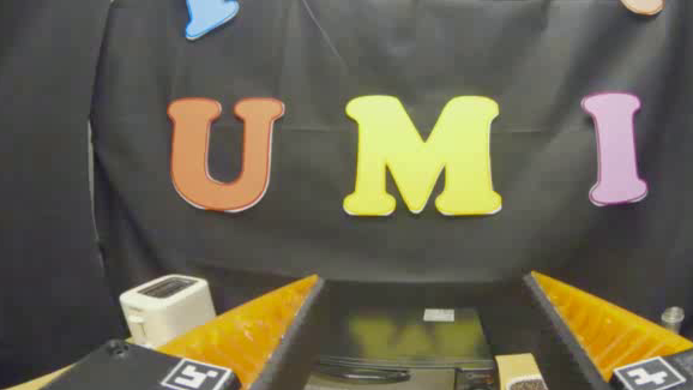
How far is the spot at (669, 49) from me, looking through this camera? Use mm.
648 mm.

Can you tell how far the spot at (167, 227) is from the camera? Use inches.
I'd say 37.5 in.

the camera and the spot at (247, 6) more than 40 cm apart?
yes

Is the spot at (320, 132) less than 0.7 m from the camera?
no

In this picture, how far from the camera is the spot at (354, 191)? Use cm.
About 86.9 cm.

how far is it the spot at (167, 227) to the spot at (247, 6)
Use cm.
They're about 70.0 cm apart.

